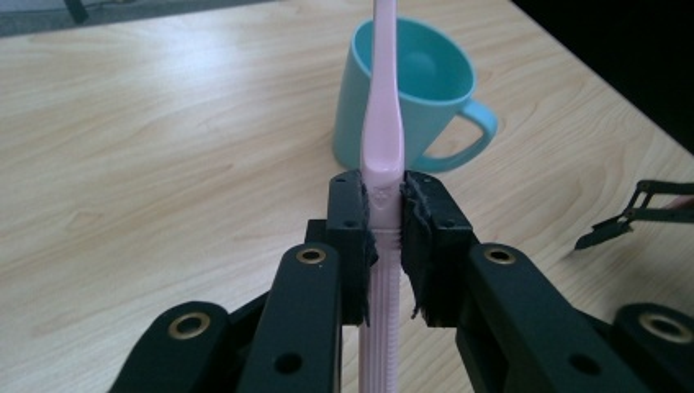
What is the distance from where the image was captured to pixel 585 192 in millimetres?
355

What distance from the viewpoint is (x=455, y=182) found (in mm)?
320

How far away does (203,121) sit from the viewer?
0.950ft

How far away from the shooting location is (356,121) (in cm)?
24.6

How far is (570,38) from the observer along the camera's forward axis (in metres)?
1.139

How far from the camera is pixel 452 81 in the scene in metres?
0.261

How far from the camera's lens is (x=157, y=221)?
0.237 meters

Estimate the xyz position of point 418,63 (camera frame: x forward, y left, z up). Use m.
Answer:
(0.277, -0.055, 0.104)

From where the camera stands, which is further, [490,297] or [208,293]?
[208,293]

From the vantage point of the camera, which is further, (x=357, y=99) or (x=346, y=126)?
(x=346, y=126)

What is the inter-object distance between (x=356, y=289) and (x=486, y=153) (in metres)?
0.309

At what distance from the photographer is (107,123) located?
0.268 metres

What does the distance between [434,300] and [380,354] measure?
28mm

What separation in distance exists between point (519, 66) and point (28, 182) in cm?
50.9

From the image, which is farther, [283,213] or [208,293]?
[283,213]

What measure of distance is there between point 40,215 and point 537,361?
0.280 meters

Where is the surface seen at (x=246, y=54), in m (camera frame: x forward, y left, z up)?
(0.344, 0.098, 0.138)
